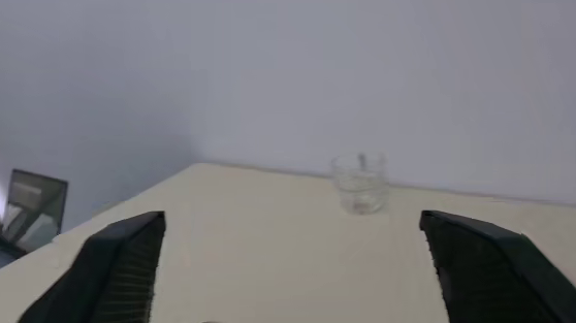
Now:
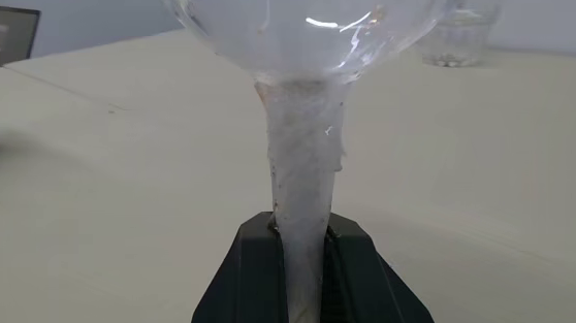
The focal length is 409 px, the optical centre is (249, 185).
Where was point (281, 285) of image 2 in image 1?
on the gripper
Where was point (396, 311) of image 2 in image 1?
on the gripper
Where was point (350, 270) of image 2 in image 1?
on the gripper
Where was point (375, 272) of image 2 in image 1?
on the gripper
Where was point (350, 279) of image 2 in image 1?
on the gripper
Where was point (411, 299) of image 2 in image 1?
on the gripper
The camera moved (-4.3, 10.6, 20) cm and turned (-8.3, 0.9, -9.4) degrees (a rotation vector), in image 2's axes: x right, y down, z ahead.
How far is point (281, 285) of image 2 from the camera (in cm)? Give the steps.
Same point in image 1: it moves with the camera, so can't triangulate
Depth: about 6.7 cm
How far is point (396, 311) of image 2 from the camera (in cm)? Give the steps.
Same point in image 1: it moves with the camera, so can't triangulate
Depth: about 6.4 cm
